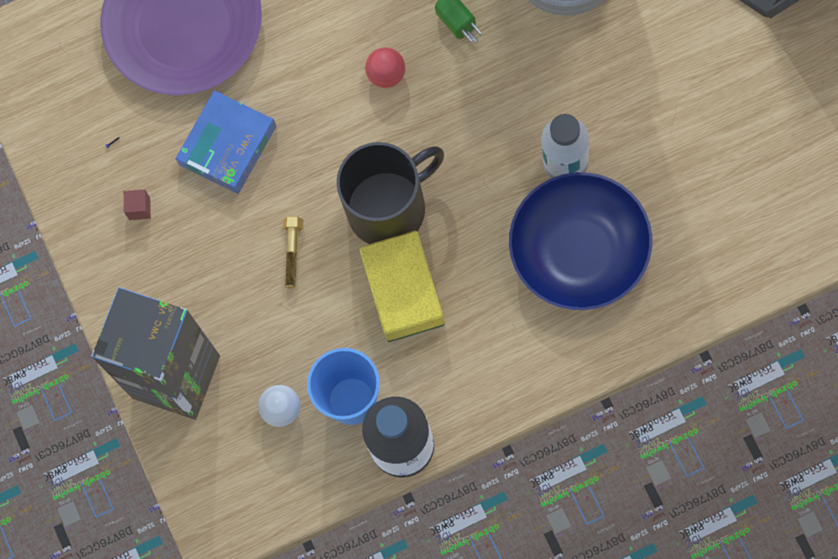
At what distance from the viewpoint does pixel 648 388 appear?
3089mm

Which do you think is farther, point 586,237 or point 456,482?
point 456,482

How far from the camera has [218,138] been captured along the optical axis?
7.494 feet

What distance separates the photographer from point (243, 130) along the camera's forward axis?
2.284 meters

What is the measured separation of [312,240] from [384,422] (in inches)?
10.81

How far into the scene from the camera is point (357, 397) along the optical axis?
87.49 inches

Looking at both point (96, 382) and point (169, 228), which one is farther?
point (96, 382)

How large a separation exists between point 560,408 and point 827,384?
0.967 meters

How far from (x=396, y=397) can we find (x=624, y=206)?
325mm

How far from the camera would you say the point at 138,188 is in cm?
230.3

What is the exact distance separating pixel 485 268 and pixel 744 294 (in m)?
0.269

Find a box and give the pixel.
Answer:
(156, 353)

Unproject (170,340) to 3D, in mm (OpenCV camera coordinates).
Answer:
(-236, 58, 2051)

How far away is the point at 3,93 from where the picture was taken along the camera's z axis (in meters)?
2.342

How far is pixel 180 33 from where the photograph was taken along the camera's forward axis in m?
2.341

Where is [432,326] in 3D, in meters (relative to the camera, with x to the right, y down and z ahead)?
(0.014, 0.048, 2.226)

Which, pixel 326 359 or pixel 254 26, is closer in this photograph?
pixel 326 359

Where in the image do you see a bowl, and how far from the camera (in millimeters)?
[580, 241], 2248 millimeters

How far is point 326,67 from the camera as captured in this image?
7.621 ft
